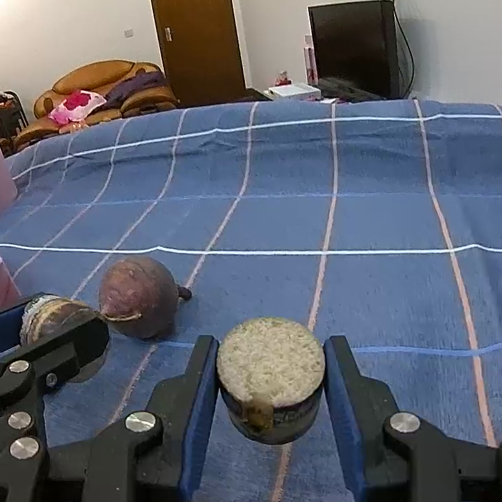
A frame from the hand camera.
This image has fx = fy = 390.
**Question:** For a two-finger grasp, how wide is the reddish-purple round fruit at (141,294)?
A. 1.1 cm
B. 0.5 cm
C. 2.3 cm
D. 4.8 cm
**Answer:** D

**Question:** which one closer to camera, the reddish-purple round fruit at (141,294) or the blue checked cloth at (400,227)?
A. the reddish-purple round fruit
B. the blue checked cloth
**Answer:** A

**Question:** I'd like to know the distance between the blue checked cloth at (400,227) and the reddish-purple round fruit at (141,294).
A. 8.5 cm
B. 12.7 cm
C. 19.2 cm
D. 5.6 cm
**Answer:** C

